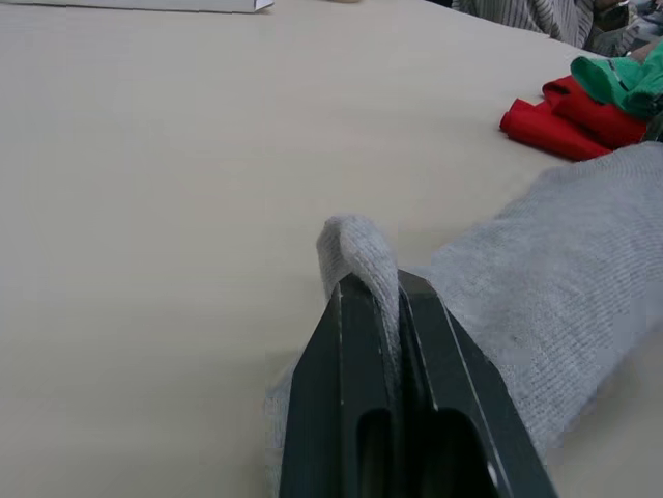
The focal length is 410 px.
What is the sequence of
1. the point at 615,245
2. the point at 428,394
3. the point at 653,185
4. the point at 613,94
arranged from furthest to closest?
the point at 613,94
the point at 653,185
the point at 615,245
the point at 428,394

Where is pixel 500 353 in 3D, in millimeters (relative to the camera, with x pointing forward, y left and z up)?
(88, -37, -23)

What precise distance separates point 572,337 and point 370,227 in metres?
0.05

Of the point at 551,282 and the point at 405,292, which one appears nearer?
the point at 405,292

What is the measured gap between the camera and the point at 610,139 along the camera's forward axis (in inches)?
12.44

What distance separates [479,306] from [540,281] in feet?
0.06

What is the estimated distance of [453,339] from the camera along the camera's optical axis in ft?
0.22

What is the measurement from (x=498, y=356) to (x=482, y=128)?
0.936 ft

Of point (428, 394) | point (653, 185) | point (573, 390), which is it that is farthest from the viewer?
point (653, 185)

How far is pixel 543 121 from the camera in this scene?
32.7 cm

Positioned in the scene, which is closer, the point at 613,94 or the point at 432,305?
the point at 432,305

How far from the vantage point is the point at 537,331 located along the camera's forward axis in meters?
0.09

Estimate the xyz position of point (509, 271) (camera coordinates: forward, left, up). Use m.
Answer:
(0.123, -0.054, -0.007)

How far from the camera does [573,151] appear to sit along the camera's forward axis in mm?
301

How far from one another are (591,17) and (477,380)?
1.28 metres

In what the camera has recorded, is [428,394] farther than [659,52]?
No

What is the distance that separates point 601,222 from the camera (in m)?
0.14

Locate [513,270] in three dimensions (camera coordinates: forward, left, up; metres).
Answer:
(0.123, -0.056, -0.007)

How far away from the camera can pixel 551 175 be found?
0.22 m

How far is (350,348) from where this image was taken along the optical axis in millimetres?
63

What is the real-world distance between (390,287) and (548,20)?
102.4 cm

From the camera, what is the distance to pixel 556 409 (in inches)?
3.25
